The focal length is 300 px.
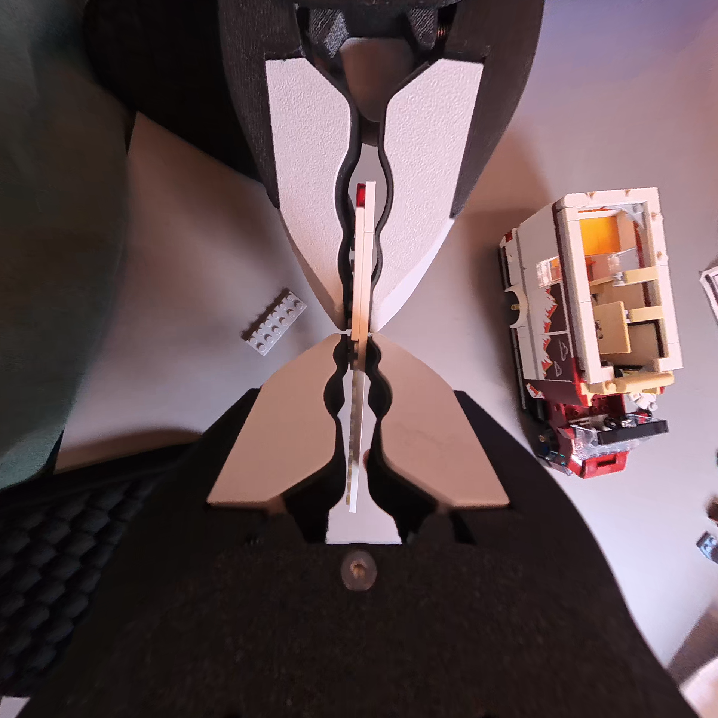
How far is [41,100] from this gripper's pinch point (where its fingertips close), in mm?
207

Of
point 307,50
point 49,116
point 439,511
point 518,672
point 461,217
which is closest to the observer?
point 518,672

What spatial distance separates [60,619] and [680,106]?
604 millimetres

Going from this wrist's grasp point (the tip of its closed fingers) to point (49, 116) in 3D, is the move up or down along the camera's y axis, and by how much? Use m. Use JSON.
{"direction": "up", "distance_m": 0.120}

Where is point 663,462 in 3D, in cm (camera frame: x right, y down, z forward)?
(26.2, 8.9, 25.9)

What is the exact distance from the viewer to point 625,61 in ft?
0.853

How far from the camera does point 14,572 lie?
177 mm

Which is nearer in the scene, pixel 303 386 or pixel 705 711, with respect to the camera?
pixel 303 386

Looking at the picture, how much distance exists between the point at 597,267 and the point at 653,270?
40mm

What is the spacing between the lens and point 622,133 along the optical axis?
0.849 ft

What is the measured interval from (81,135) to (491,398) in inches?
12.61

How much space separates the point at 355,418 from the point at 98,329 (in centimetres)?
17.3

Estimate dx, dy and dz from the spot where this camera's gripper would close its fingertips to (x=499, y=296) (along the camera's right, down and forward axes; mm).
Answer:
(114, -42, 98)

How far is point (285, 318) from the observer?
219 mm

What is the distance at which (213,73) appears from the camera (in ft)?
0.647

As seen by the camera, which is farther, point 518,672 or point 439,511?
point 439,511

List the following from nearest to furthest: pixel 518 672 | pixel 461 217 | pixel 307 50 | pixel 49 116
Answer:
pixel 518 672, pixel 307 50, pixel 49 116, pixel 461 217

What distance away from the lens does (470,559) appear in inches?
2.00

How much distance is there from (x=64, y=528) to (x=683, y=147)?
0.553 metres

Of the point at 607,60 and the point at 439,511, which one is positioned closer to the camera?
the point at 439,511

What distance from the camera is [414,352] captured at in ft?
0.762

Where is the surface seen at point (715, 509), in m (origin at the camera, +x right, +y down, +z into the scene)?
(0.313, 0.133, 0.265)

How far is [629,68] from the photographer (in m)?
0.260

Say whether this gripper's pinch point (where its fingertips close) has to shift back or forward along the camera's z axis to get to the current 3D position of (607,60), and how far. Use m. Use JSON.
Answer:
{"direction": "forward", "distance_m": 0.113}

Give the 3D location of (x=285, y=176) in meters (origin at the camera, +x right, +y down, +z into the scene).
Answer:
(-0.026, -0.064, 0.105)

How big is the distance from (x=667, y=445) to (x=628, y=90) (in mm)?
308

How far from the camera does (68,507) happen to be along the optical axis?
18.1 centimetres
